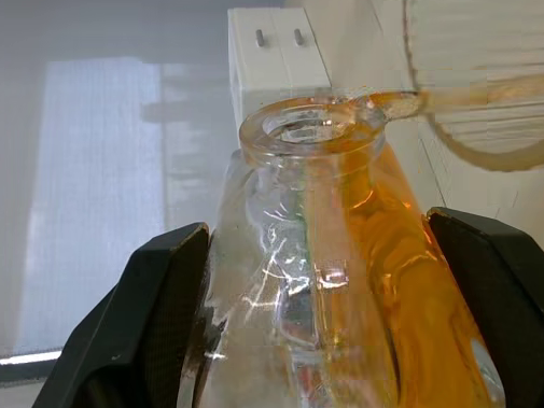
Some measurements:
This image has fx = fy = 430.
> Next: point (279, 404) or point (122, 120), which is closer to the camera?
Point (279, 404) is the nearer one.
> What is the depth value of point (66, 198)? Give it in inches.
Roughly 29 inches.
> Report the point-to-point distance between point (122, 120) and point (151, 361). Give it in inches.
Just about 32 inches.
> Compute the depth of point (96, 87) in camera coordinates. Give it in inches.
Roughly 32 inches from the viewpoint.
> Say the depth of point (67, 222). Give it in inches.
About 29 inches.
> Tell me the distance from the viewpoint to point (43, 125). Give it in inches.
31 inches from the camera.
> How long would a straight line from point (66, 198) to point (96, 87) be? Give it in inches.
Somewhere around 9 inches.
